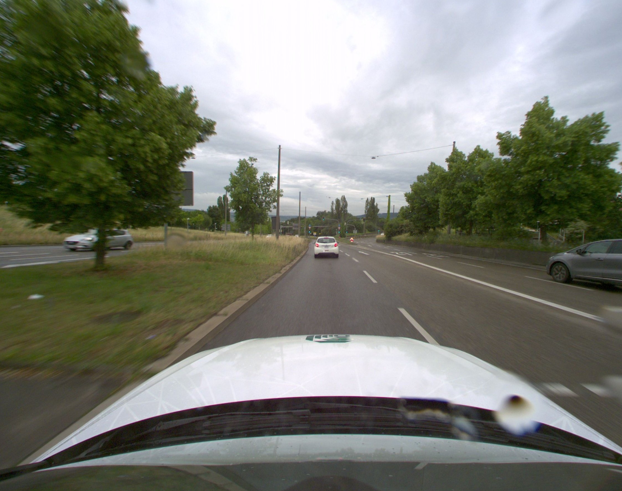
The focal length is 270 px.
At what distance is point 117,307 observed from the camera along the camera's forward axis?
515 centimetres

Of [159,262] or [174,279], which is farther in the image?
[159,262]

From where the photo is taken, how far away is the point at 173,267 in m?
10.1

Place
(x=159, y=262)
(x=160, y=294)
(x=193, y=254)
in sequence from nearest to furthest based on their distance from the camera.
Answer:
(x=160, y=294) → (x=159, y=262) → (x=193, y=254)

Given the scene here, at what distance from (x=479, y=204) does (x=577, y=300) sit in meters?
14.3

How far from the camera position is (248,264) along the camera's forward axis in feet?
40.0

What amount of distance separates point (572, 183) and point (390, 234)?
37.6 meters

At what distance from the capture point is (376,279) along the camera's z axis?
9295 millimetres

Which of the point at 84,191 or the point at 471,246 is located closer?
the point at 84,191

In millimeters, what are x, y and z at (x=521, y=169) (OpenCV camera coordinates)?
(11947, -4267, 14500)

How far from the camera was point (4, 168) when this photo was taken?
22.5ft

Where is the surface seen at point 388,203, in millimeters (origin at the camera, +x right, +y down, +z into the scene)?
(19494, -10381, 65880)

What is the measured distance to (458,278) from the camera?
9.37 m

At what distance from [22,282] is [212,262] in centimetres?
597

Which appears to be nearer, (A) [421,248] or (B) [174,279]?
(B) [174,279]

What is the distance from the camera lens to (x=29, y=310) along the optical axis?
15.3ft

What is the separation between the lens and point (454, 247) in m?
25.5

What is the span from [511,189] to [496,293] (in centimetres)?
1328

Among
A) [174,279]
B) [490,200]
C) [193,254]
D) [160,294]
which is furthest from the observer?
[490,200]

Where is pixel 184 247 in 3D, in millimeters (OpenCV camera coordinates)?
(-6235, 53, 13672)

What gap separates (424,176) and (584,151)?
22.8 metres

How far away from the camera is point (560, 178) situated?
45.6ft

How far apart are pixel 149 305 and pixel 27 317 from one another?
153 centimetres
